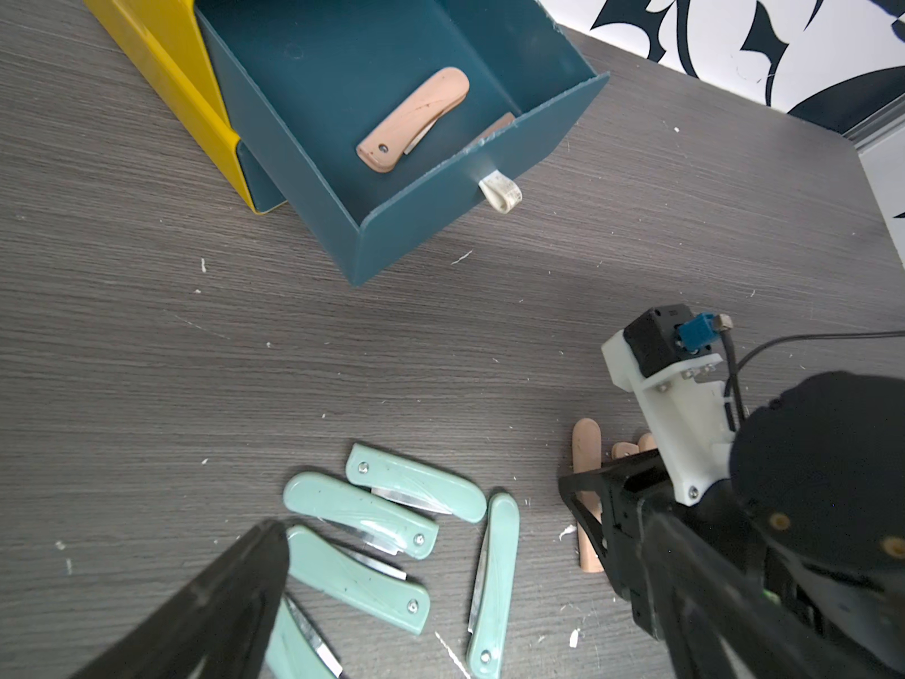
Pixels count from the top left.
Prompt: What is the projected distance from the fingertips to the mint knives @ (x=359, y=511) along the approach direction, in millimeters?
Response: 98 mm.

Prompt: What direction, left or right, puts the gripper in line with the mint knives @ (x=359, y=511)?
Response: Left.

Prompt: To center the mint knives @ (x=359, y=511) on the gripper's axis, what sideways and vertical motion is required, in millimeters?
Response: 61 mm to the left / 112 mm down.

